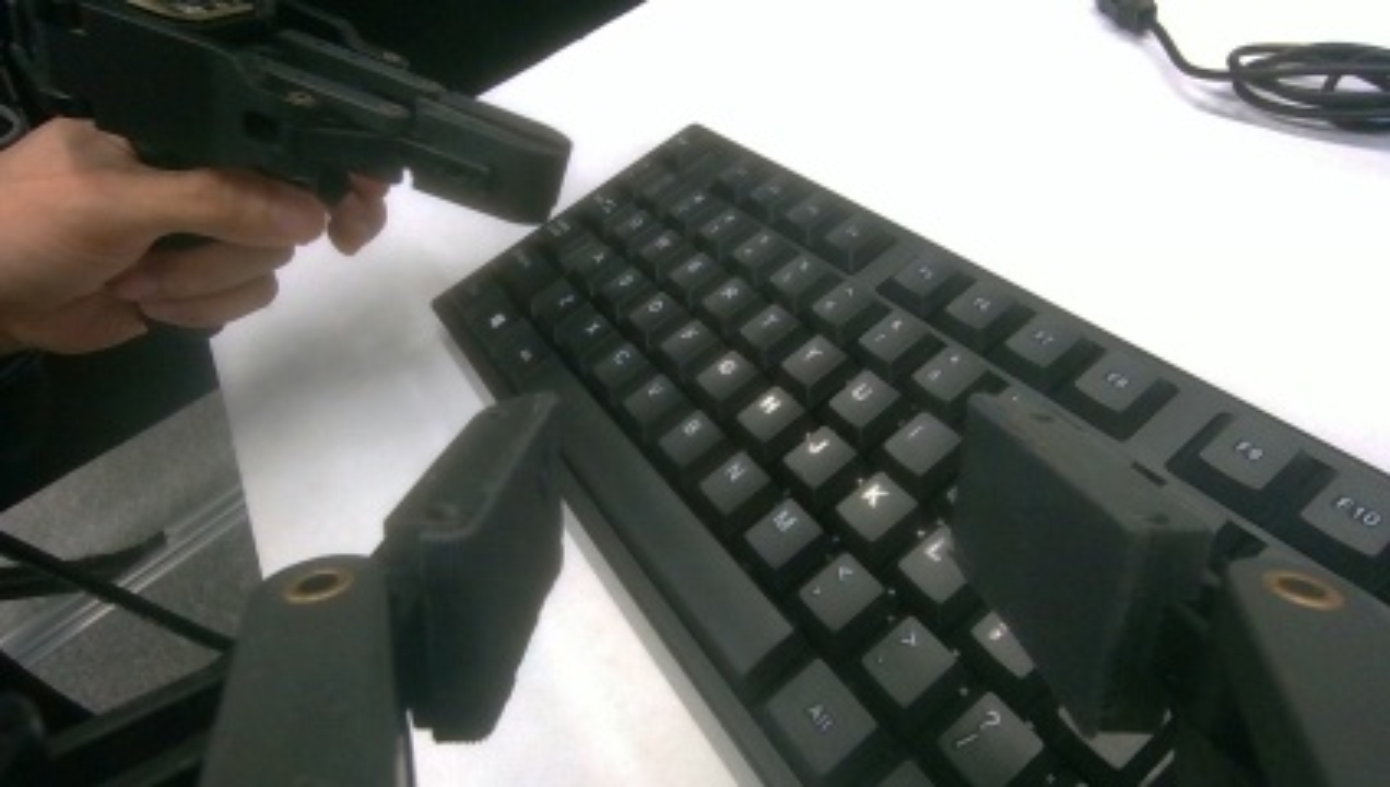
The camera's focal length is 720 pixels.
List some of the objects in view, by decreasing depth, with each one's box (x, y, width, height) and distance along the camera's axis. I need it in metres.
- black coiled cable: [1144, 16, 246, 118]; 0.225 m
- black keyboard: [436, 125, 954, 659]; 0.191 m

